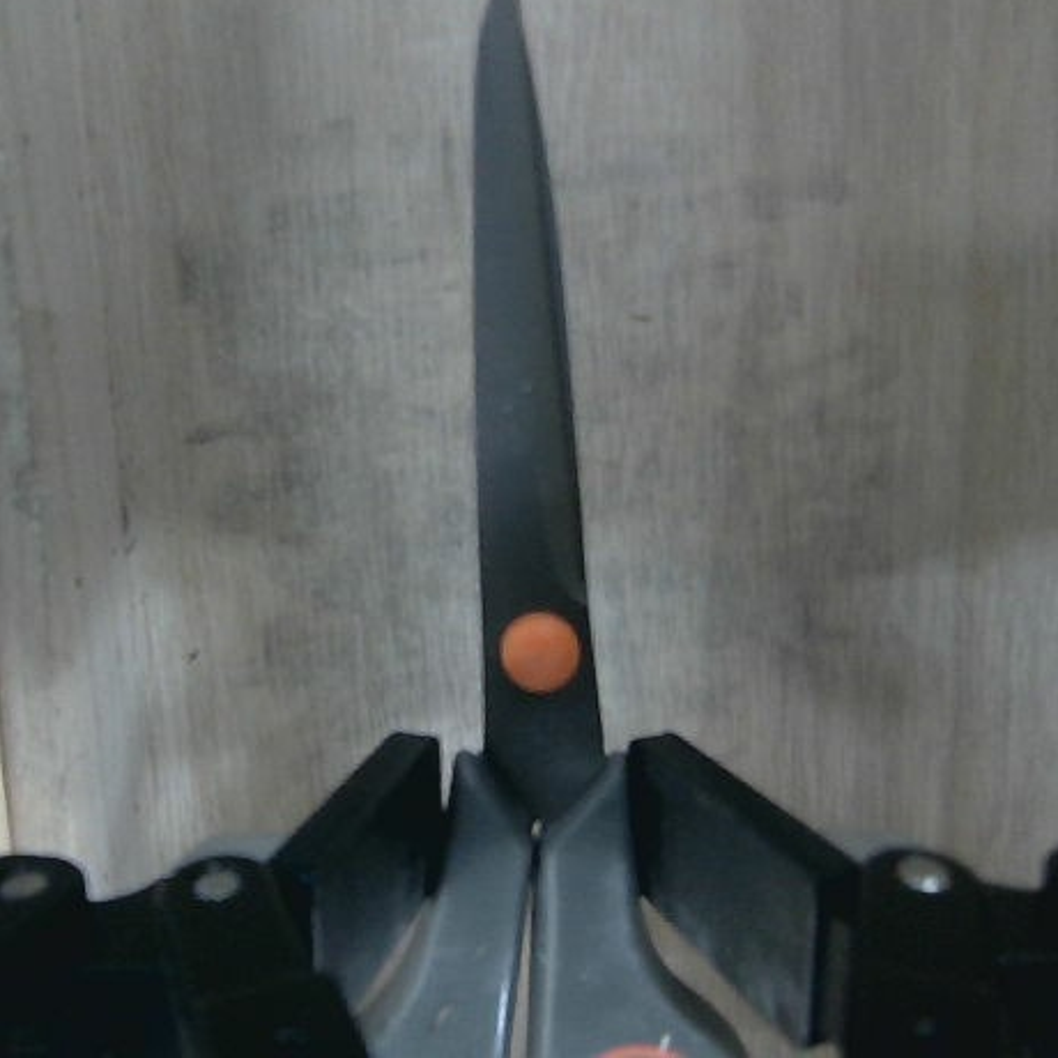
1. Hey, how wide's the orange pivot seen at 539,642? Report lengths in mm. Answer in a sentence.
In reality, the orange pivot seen at 539,642 is 10 millimetres wide.
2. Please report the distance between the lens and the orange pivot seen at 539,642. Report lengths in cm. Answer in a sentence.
The distance from the camera to the orange pivot seen at 539,642 is 13.9 centimetres.
